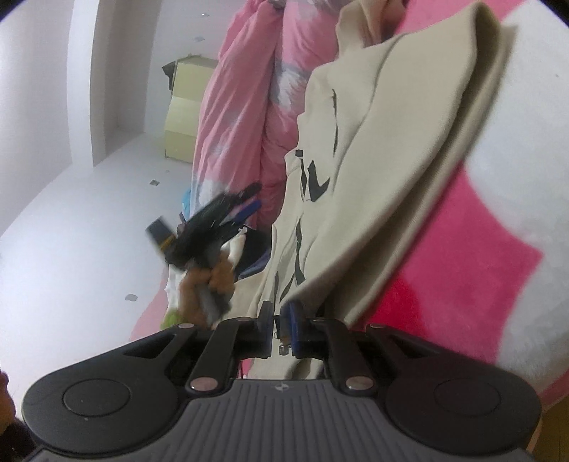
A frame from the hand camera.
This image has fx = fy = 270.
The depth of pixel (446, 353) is 6.1 centimetres.
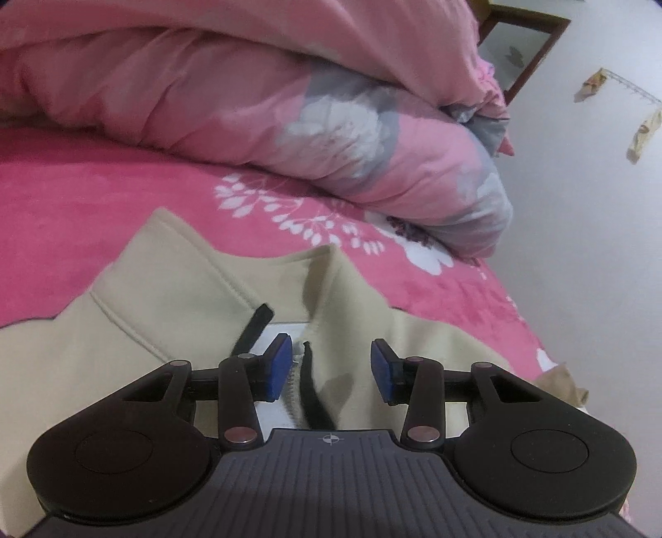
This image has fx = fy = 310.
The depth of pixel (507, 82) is 160.1 centimetres.
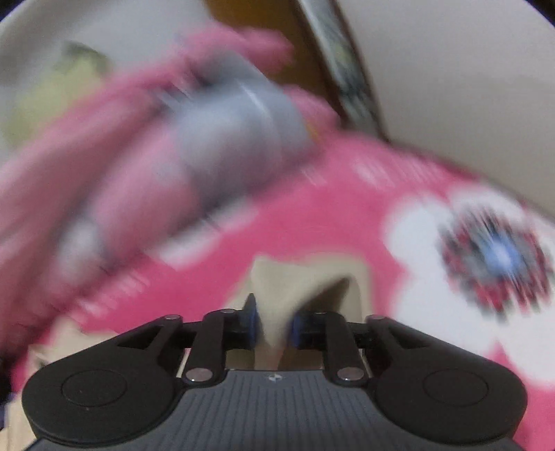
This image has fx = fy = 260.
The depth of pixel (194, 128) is 39.8 centimetres.
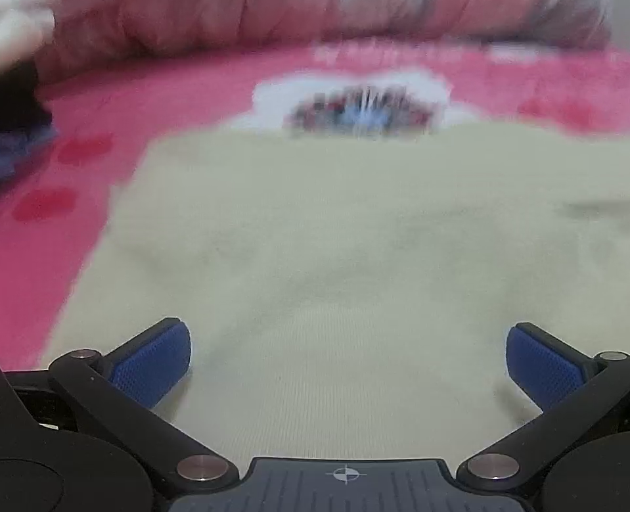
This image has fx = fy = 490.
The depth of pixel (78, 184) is 30.1 centimetres.
